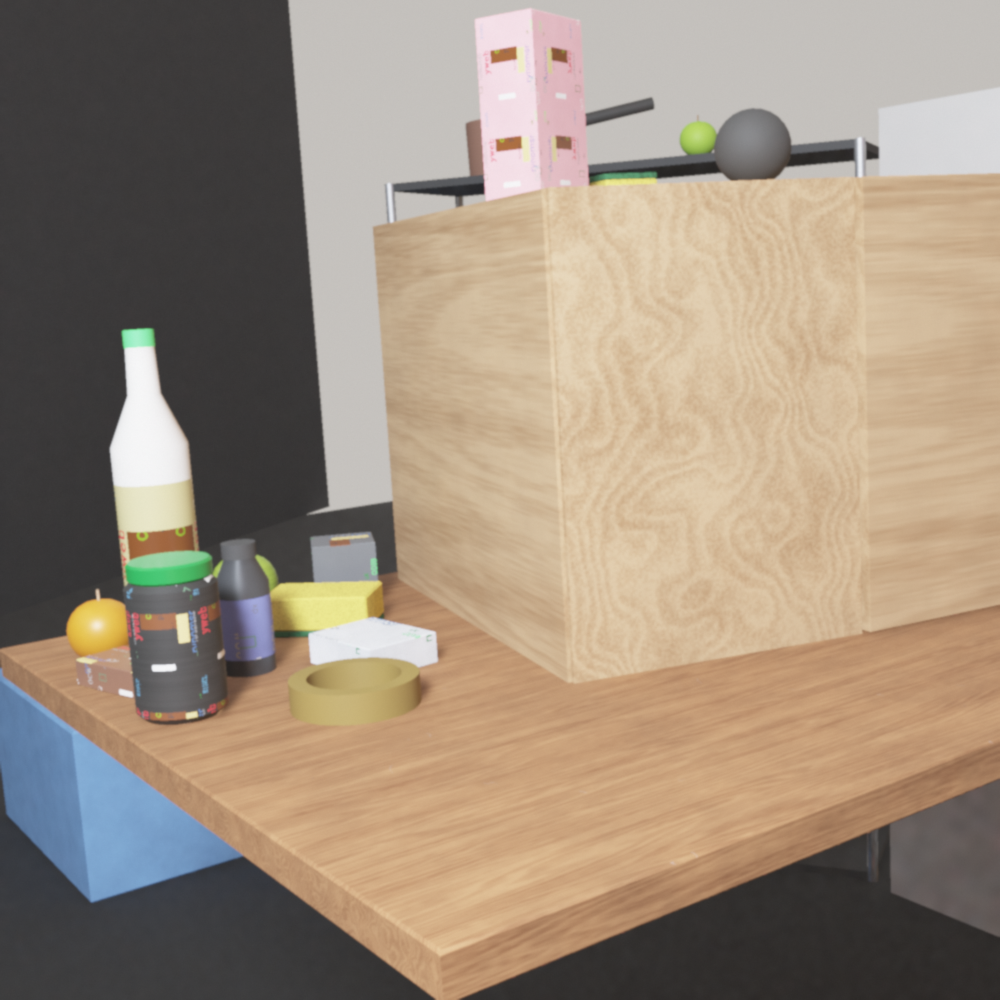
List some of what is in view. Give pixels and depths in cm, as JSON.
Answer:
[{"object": "ball", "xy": [752, 146], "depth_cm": 115.6}]

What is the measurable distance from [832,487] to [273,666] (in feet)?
1.681

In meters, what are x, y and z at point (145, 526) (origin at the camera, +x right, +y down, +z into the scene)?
(-0.349, 0.026, 1.339)

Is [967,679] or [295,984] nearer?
[967,679]

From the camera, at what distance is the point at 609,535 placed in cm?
110.2

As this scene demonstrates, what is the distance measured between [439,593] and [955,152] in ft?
3.391

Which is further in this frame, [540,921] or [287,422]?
[287,422]

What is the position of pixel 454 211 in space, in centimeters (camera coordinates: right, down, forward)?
(-4.1, -26.3, 123.8)

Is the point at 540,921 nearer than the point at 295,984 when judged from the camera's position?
Yes

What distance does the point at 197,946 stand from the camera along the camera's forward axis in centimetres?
214.7

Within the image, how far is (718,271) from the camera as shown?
3.633 feet

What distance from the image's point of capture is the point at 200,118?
556.3 centimetres

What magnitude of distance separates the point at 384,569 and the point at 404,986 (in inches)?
119.41

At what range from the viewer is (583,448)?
3.555ft

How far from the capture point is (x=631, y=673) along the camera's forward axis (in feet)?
3.691

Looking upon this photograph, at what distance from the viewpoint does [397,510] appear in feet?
4.996

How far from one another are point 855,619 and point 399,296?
57.3cm

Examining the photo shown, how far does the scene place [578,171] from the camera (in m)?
1.341
